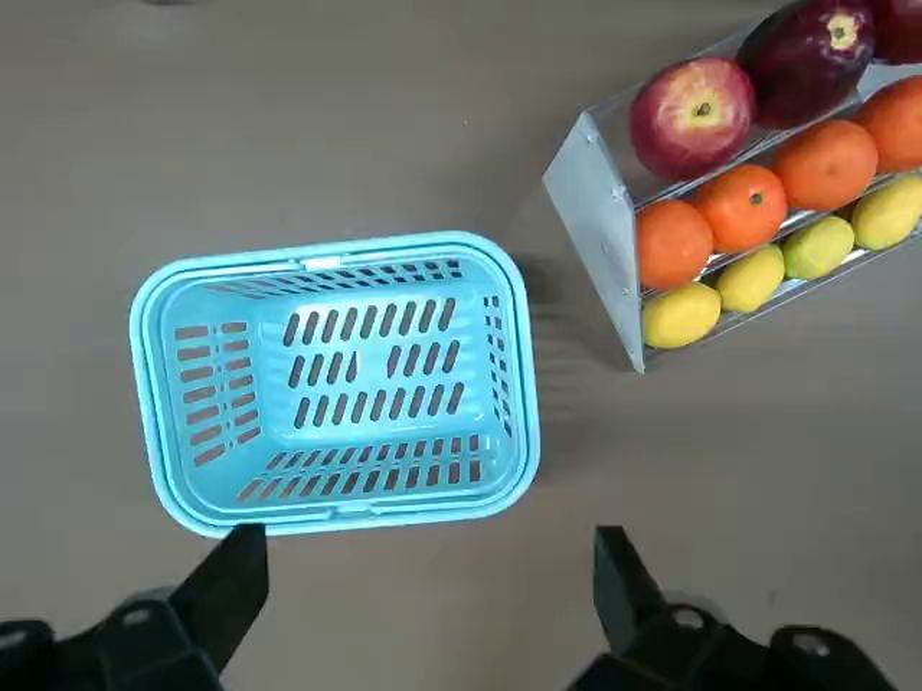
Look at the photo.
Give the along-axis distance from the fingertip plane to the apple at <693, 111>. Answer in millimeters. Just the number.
222
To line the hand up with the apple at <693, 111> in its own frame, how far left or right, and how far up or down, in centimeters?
15.0 to the right / 17.8 up
